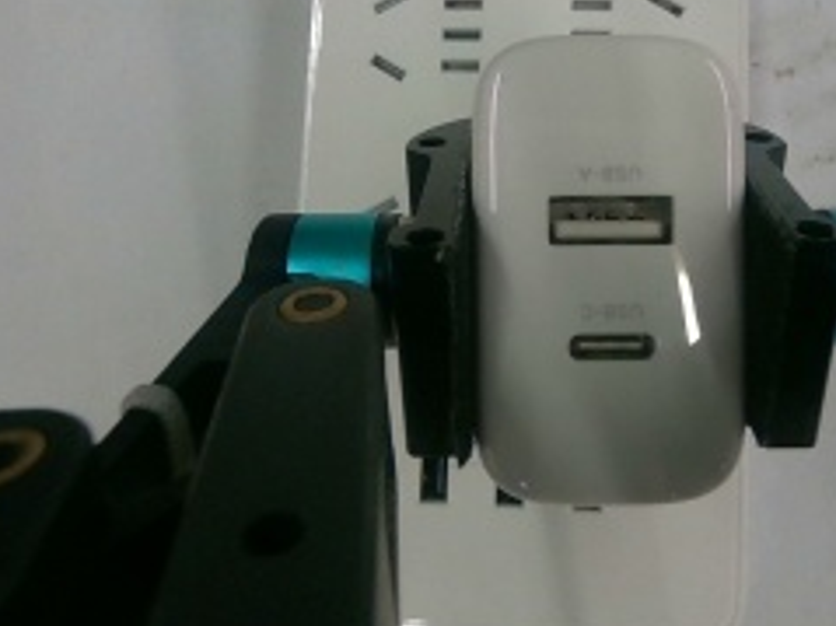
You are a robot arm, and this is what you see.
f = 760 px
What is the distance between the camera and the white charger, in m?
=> 0.094 m.
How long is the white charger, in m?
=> Approximately 0.057 m.
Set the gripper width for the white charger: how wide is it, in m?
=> My estimate is 0.032 m.
